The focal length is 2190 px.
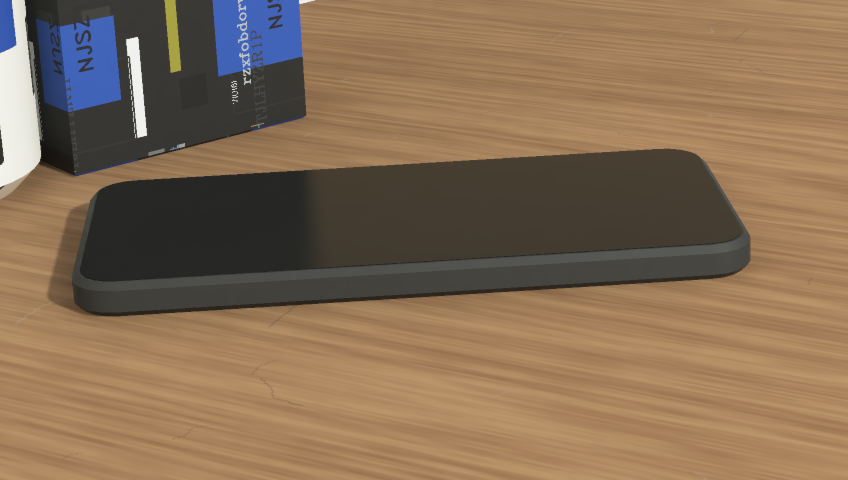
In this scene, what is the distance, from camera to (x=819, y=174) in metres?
0.548

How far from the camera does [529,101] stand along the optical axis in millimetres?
619

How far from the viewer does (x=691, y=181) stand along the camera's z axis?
522 millimetres

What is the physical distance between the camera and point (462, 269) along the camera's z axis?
47.8 centimetres

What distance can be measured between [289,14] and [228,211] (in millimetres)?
102

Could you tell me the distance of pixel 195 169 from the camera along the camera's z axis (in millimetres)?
573

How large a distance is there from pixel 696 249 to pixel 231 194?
0.382ft

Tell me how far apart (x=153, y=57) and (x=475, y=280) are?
0.140 m

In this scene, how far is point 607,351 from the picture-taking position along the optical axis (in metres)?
0.448

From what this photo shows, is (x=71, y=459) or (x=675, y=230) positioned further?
(x=675, y=230)

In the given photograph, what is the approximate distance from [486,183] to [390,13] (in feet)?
0.672

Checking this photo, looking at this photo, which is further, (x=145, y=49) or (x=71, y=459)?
(x=145, y=49)

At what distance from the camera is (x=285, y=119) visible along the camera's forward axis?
60.8 cm

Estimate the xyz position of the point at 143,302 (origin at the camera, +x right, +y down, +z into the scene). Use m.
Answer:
(-0.061, 0.014, 0.476)

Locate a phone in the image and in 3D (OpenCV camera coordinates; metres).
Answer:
[405,232], at (-0.004, -0.002, 0.496)

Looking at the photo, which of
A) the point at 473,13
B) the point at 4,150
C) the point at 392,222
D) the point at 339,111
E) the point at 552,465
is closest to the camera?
the point at 552,465

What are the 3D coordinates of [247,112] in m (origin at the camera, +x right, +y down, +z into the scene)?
(-0.048, -0.035, 0.600)

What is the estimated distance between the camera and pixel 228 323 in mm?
471
